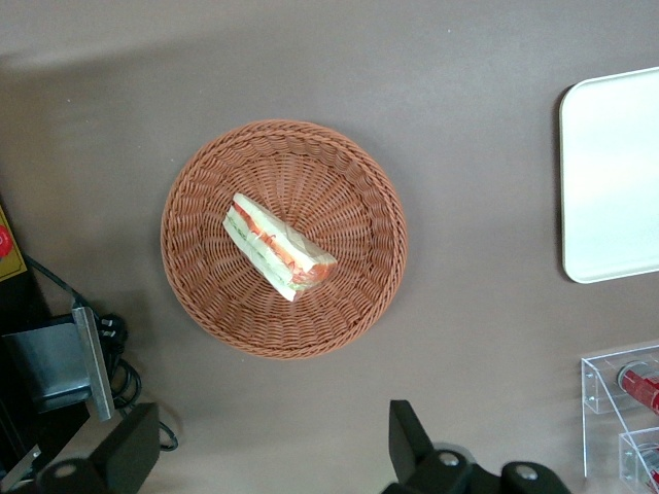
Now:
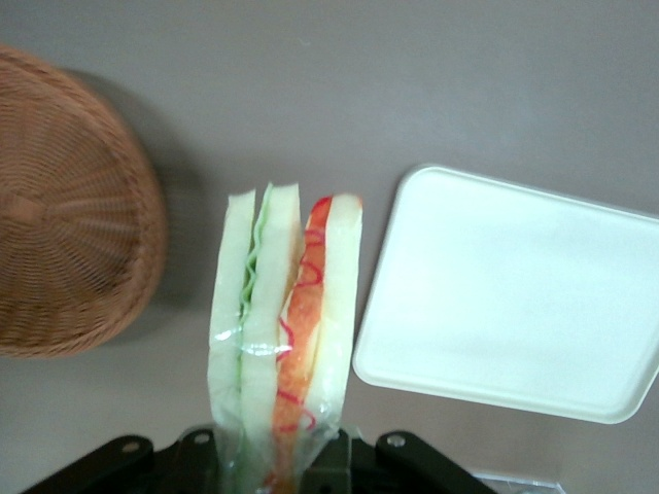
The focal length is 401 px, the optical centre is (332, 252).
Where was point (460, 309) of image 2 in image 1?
[643, 191]
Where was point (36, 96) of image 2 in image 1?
[274, 151]
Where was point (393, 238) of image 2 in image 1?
[566, 154]
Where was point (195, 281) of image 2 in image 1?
[417, 252]
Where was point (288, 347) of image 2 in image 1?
out of view
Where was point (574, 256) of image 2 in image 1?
out of view
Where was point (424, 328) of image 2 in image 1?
[616, 220]
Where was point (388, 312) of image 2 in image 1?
[581, 217]
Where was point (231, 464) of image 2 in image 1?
on the gripper
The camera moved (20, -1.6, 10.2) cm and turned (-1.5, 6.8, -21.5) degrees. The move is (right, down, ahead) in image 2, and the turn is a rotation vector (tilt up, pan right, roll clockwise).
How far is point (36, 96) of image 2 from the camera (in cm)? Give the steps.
Match in image 1: (274, 151)
Lens distortion: small
Corrected for the turn = (274, 151) rotated by (1.5, -6.8, 21.5) degrees = (269, 114)
Shift in x = 269 - 36 = 233 px
Pixels from centre = 269 - 332 = -63 px
Depth = (focal length * move right - pixels from centre * move ahead) / shift = (401 * 20 - (-63) * 10.2) / 233 = (8020 - (-642.6)) / 233 = 8662.6 / 233 = 37.2 cm
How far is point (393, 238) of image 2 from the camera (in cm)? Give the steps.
Match in image 1: (566, 154)
Lens distortion: small
Corrected for the turn = (566, 154) rotated by (1.5, -6.8, 21.5) degrees = (528, 228)
Shift in x = 528 - 393 = 135 px
Pixels from centre = 528 - 332 = 196 px
Depth = (focal length * move right - pixels from centre * move ahead) / shift = (401 * 20 - 196 * 10.2) / 135 = (8020 - 1999.2) / 135 = 6020.8 / 135 = 44.6 cm
